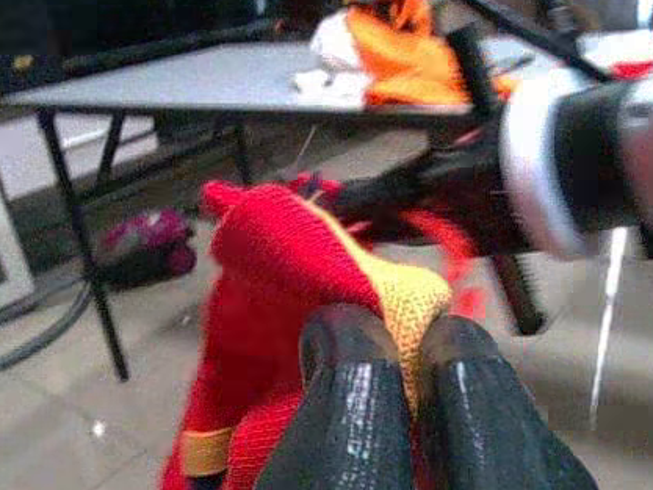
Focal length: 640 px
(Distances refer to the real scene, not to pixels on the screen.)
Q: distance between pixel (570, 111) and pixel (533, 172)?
2.3 cm
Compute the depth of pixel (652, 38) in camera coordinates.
105.6 cm
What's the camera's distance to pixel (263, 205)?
11.5 cm
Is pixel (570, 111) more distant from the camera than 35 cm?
no
